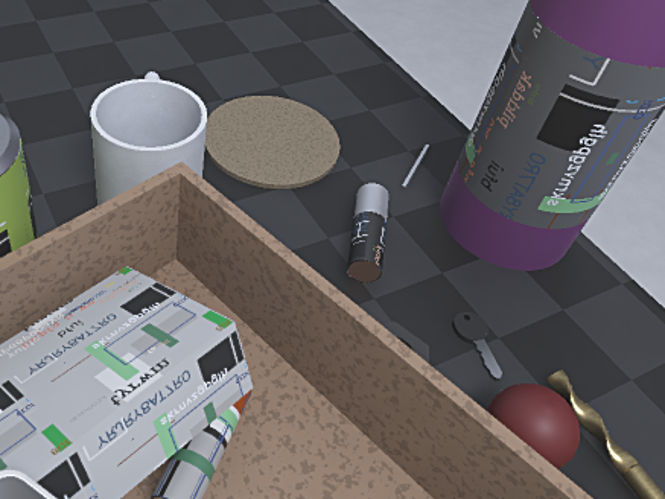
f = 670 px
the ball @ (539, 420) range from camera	34.0 cm
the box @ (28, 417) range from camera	25.8 cm
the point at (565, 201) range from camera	41.6 cm
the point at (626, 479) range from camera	37.3 cm
